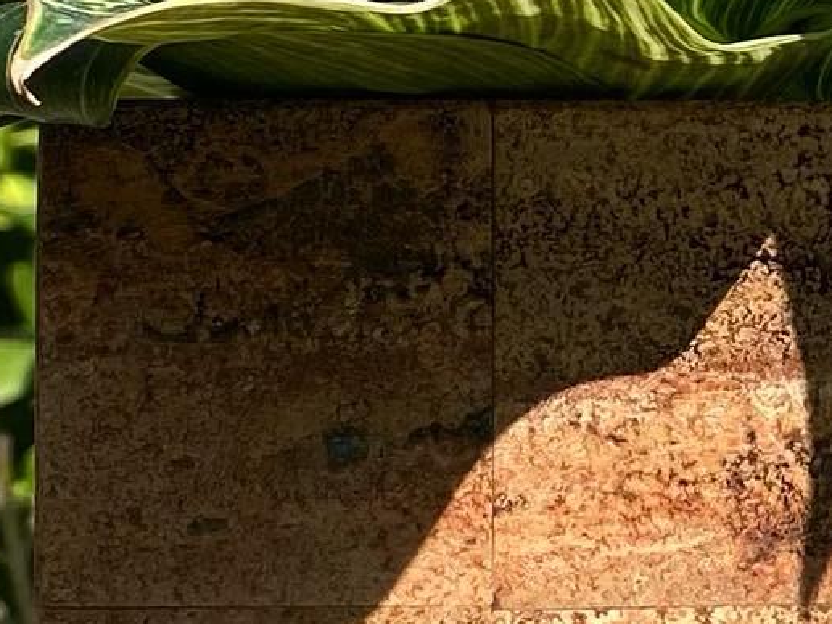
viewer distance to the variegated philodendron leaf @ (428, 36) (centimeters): 76.8
